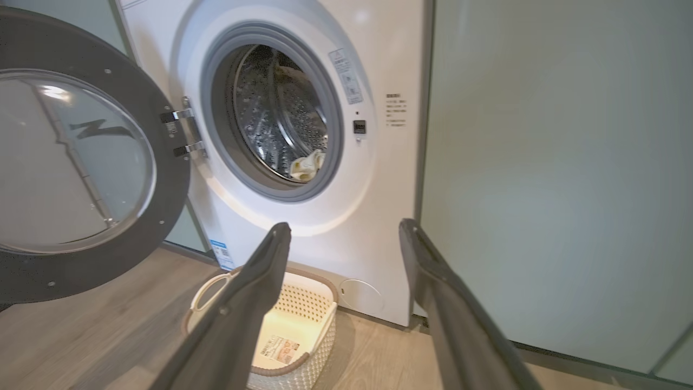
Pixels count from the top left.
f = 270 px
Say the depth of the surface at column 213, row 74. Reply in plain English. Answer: That's 49.7 centimeters.
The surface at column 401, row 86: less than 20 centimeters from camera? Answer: Nope.
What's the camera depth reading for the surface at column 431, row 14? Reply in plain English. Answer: Roughly 30.8 centimeters.
